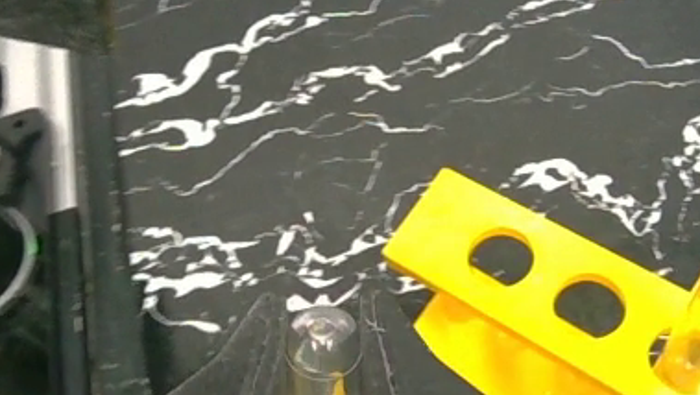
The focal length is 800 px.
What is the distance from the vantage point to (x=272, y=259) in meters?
0.380

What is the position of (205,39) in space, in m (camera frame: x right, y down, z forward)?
(-0.083, -0.091, 0.460)

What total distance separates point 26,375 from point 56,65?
195 millimetres

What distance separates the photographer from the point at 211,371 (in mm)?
102

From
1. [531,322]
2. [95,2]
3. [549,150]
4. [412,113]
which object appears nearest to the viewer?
[95,2]

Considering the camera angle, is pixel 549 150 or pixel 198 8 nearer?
pixel 549 150

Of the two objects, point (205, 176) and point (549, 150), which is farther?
point (205, 176)

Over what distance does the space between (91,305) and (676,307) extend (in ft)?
0.905

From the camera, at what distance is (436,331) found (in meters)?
0.332

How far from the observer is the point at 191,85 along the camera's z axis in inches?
17.54

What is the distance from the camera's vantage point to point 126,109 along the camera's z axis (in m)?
0.446

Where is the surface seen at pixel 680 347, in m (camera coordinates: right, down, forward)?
(0.093, 0.042, 0.225)

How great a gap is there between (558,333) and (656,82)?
19.1 centimetres

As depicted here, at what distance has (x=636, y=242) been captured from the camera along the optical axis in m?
0.349

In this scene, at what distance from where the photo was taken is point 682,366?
0.742 feet

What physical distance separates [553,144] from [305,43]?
0.487 ft

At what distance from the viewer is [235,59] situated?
0.448 meters

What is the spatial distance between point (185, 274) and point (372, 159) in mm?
107

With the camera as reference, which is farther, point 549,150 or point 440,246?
point 549,150

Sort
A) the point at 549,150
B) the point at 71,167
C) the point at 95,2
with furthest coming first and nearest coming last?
the point at 71,167 → the point at 549,150 → the point at 95,2

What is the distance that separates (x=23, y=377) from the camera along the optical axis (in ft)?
1.219

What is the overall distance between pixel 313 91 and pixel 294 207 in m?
0.070

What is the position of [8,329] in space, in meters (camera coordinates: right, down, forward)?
(-0.166, 0.064, 0.384)
